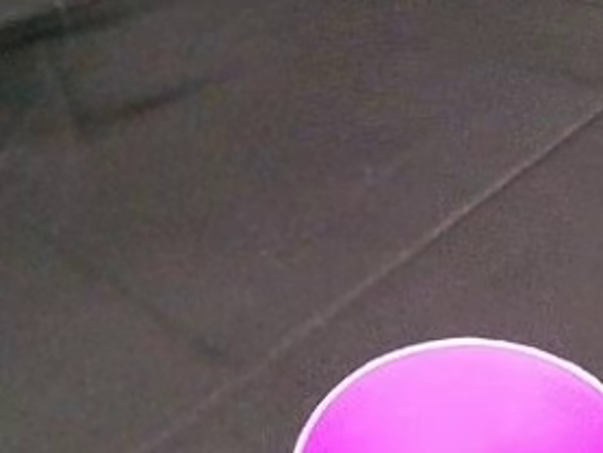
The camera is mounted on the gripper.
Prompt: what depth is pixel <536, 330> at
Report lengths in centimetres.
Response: 27.5cm.

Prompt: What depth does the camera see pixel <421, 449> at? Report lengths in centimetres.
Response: 17.8cm.

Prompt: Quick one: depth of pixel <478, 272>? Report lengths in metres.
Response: 0.301m.

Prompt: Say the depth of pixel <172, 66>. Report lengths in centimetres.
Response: 43.0cm.

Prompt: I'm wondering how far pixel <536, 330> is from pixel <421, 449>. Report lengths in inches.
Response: 4.4in.

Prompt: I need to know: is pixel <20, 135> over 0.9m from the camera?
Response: No.

